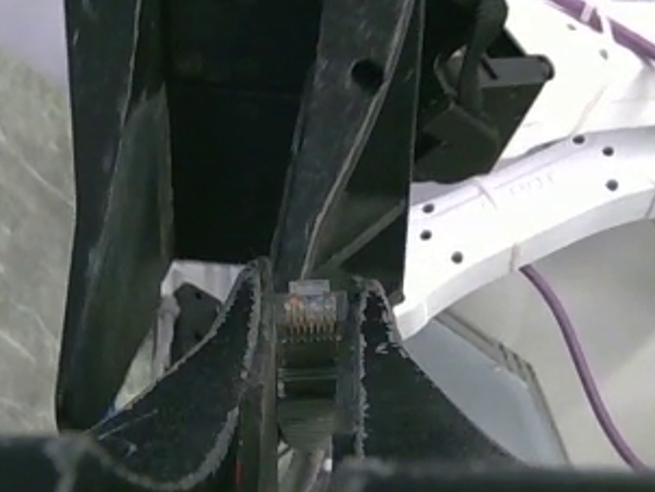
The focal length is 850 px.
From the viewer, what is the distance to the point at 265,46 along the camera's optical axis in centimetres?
20.1

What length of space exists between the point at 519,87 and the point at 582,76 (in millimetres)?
43

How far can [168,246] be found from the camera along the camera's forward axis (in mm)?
216

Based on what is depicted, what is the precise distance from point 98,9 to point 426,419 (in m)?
0.134

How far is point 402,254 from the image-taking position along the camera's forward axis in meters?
0.209

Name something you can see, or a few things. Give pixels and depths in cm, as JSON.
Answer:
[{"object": "plug", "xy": [311, 313], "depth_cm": 12.2}]

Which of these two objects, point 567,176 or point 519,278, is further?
point 519,278

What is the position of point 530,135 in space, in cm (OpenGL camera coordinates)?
(8.9, 4.9, -36.9)

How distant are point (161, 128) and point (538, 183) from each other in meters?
0.324

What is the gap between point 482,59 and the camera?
0.332 m

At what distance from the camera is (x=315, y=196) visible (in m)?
0.169

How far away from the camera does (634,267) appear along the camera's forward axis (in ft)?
3.499

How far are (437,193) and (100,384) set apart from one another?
1.120ft

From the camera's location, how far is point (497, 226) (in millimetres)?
477

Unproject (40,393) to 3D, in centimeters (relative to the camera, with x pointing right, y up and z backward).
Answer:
(-15.3, -7.8, -46.3)

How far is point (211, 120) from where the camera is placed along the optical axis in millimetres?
210

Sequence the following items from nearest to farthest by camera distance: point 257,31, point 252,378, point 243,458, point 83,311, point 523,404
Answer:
point 243,458, point 252,378, point 83,311, point 257,31, point 523,404

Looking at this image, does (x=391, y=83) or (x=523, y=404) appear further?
(x=523, y=404)
